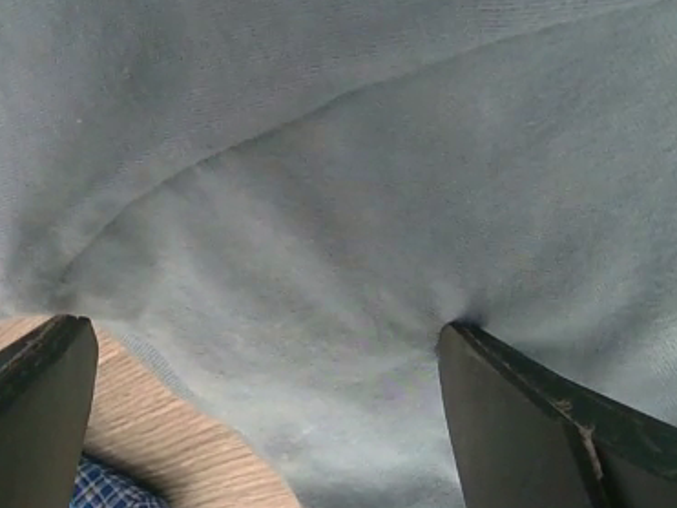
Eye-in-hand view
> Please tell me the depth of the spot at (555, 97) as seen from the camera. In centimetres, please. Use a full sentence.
The spot at (555, 97) has a depth from the camera of 10.9 centimetres.
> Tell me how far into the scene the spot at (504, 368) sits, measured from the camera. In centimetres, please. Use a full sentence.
The depth of the spot at (504, 368) is 11.3 centimetres.
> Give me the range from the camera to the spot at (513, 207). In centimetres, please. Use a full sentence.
The depth at the spot at (513, 207) is 12.3 centimetres.
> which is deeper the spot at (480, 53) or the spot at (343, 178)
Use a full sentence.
Of the two, the spot at (480, 53) and the spot at (343, 178), the farther is the spot at (343, 178).
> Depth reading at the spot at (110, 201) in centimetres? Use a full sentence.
The camera is separated from the spot at (110, 201) by 13.7 centimetres.
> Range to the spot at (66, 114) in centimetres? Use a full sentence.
The picture puts the spot at (66, 114) at a depth of 12.4 centimetres.
